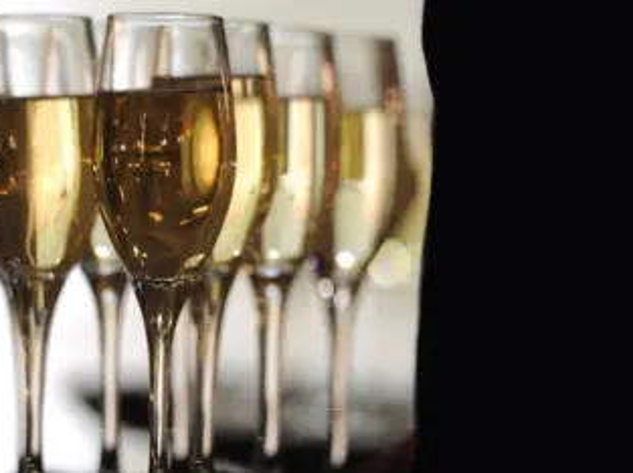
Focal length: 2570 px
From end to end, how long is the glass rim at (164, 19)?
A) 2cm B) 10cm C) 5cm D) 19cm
C)

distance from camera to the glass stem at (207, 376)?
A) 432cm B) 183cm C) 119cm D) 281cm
C)

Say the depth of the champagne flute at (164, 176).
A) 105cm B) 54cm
A)

